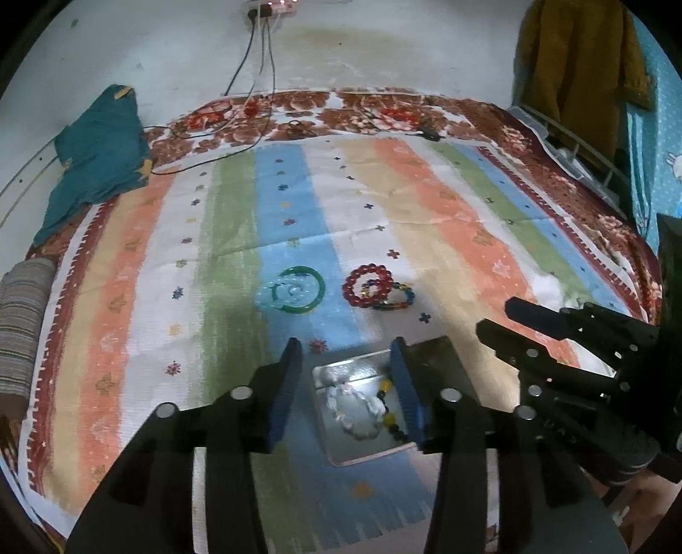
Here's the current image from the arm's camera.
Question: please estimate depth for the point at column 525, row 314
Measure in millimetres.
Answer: 153 millimetres

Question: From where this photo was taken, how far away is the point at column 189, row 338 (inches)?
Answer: 11 inches

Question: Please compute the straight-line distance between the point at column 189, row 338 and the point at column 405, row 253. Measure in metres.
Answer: 0.33 metres

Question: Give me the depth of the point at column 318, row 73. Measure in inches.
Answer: 29 inches

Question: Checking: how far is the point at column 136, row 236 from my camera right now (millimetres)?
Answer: 393 millimetres

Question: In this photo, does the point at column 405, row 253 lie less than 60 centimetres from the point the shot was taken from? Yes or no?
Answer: yes

